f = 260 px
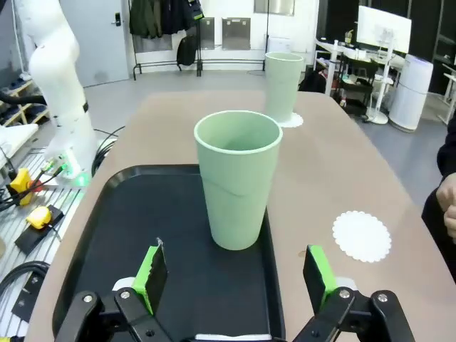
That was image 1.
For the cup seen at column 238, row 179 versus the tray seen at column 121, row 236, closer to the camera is the cup.
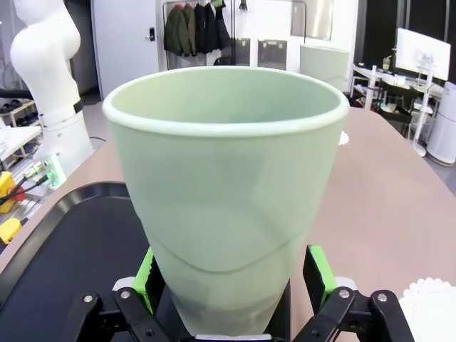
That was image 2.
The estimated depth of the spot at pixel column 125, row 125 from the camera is 0.06 meters.
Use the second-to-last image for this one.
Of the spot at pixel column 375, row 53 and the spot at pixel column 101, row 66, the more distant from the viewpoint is the spot at pixel column 101, row 66.
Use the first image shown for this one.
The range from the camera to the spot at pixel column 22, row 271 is 0.41 meters.
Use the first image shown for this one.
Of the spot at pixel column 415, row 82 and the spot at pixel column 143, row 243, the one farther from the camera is the spot at pixel column 415, row 82.
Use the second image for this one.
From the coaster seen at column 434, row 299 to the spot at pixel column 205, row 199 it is 0.24 meters.
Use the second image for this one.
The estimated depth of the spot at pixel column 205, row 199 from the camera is 0.06 meters.
